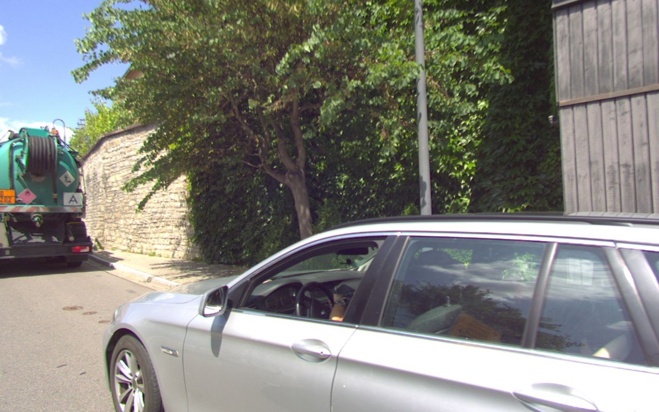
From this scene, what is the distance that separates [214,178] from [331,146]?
131 inches

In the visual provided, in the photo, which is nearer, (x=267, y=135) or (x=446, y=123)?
(x=446, y=123)

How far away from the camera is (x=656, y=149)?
4.27 m

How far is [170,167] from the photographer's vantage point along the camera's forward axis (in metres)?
9.39

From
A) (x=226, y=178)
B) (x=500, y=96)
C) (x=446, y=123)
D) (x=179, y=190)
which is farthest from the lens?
(x=179, y=190)

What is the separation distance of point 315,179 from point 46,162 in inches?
220

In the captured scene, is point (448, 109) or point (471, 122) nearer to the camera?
point (448, 109)

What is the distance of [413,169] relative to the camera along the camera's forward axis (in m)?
7.92

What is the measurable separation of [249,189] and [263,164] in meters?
1.13

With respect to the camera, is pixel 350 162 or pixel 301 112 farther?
pixel 350 162

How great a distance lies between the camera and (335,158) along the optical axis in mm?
9011

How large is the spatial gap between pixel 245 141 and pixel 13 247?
214 inches

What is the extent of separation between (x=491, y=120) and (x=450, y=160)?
873mm

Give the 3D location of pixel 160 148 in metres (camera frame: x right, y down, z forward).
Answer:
(-3.61, -1.19, 9.24)

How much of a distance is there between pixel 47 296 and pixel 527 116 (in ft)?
28.4

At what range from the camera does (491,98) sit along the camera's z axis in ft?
23.7

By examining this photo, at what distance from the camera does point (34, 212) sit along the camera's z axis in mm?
9080

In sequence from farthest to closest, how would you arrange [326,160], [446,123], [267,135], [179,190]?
[179,190] > [326,160] > [267,135] > [446,123]

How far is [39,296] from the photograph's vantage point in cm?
765

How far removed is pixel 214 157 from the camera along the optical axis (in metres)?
9.64

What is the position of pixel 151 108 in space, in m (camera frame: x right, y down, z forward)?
(-3.41, -1.82, 8.26)

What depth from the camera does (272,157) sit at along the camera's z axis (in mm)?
9245

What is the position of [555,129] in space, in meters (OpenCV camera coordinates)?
(3.36, -1.11, 6.55)
